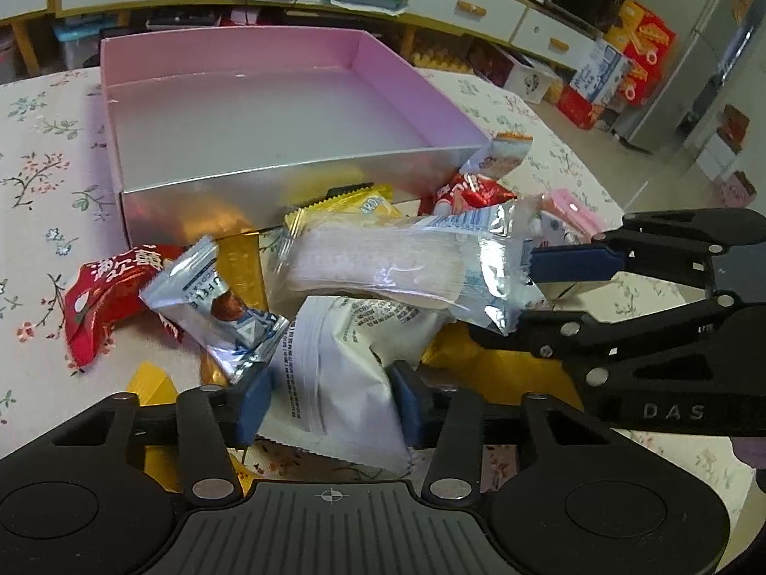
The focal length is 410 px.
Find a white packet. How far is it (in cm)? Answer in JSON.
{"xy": [349, 360], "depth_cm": 12.3}
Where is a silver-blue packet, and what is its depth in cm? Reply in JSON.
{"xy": [219, 300], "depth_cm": 15.4}
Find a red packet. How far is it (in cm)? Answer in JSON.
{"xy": [115, 289], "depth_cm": 15.1}
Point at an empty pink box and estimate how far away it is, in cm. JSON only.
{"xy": [246, 126], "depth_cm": 28.1}
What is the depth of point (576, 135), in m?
1.380
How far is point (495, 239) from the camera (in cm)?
14.0
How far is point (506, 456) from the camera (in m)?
0.174
